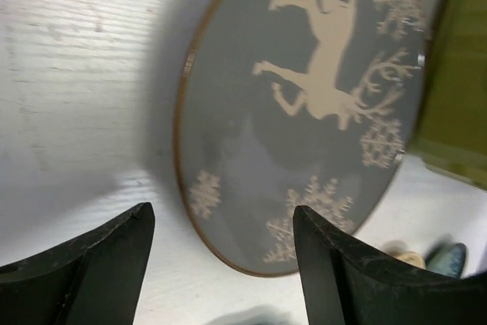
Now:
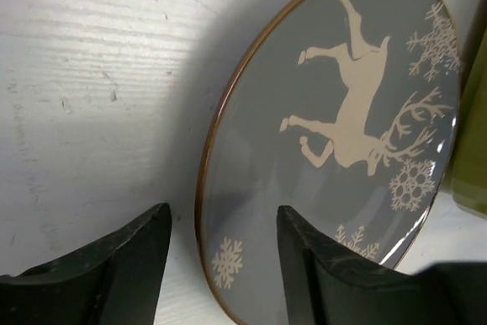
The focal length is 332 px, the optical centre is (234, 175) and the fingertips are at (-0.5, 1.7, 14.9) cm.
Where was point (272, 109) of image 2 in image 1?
[244, 52]
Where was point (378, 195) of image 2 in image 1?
[349, 150]
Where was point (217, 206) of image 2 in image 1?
[193, 141]
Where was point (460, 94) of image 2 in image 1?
[426, 57]
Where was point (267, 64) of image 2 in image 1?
[239, 6]
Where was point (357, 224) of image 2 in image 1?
[330, 176]
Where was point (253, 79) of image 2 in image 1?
[226, 19]
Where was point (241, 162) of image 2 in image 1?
[216, 101]
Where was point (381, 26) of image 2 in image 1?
out of view
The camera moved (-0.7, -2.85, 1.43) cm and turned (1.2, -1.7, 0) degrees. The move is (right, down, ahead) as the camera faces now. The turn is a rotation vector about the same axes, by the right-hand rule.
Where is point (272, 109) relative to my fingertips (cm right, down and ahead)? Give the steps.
Same point in image 1: (244, 52)
Lens distortion: small
With the camera's turn undone = (244, 52) rotated by (-1.2, 1.7, 0) degrees = (254, 60)
Parallax in y = 60 - 109 = -49 px
Pixels from centre = 60 - 175 = -115 px
Depth = (focal length × move down - pixels from centre × move ahead) / parallax = (332 × (-2.85) - (-115) × 1.43) / (-49) = (-946.2 - (-164.45)) / (-49) = -781.75 / (-49) = 16.0 cm
Right of the camera = (x - centre x) × depth / focal length = (272 - 234) × 16.0 / 332 = 1.8 cm
Down from the camera = (y - centre y) × depth / focal length = (109 - 175) × 16.0 / 332 = -3.2 cm
From the fingertips = (right, down, depth) - fingertips = (1.8, -3.2, 16.0) - (-0.5, 1.7, 14.9) = (2.3, -4.9, 1.1) cm
If I closed now, would that point be between the fingertips? no
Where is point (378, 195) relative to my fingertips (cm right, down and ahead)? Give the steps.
Same point in image 1: (349, 150)
Lens distortion: small
With the camera's turn undone = (349, 150) rotated by (-1.2, 1.7, 0) degrees = (360, 157)
Parallax in y = 157 - 195 = -38 px
Pixels from centre = 157 - 175 = -18 px
Depth = (focal length × move down - pixels from centre × move ahead) / parallax = (332 × (-2.85) - (-18) × 1.43) / (-38) = (-946.2 - (-25.74)) / (-38) = -920.46 / (-38) = 24.2 cm
Right of the camera = (x - centre x) × depth / focal length = (378 - 234) × 24.2 / 332 = 10.5 cm
Down from the camera = (y - centre y) × depth / focal length = (195 - 175) × 24.2 / 332 = 1.5 cm
From the fingertips = (right, down, depth) - fingertips = (10.5, 1.5, 24.2) - (-0.5, 1.7, 14.9) = (11.0, -0.2, 9.3) cm
If I closed now, would that point be between the fingertips? no
